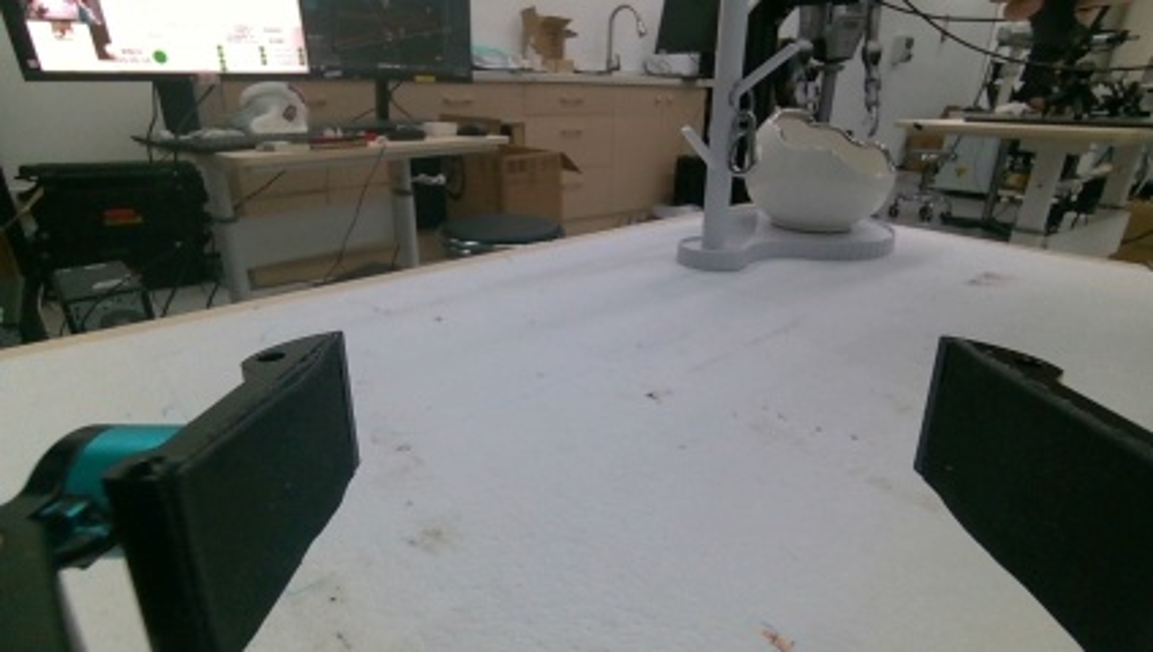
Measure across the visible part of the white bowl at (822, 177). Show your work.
Real size ~ 11.6 cm
Opposite edges: (760, 156), (880, 207)
Size in the image = sqrt((880 - 760)**2 + (207 - 156)**2) = 130 px
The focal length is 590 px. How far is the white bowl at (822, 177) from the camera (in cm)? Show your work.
Depth = focal length * real size / size in the image = 590 * 11.6 / 130 = 52.6 cm
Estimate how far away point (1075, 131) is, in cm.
169.4
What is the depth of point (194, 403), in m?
0.254
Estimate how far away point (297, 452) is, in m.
0.074
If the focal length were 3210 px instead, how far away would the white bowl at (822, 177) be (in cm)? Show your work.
Depth = focal length * real size / size in the image = 3210 * 11.6 / 130 = 286.4 cm
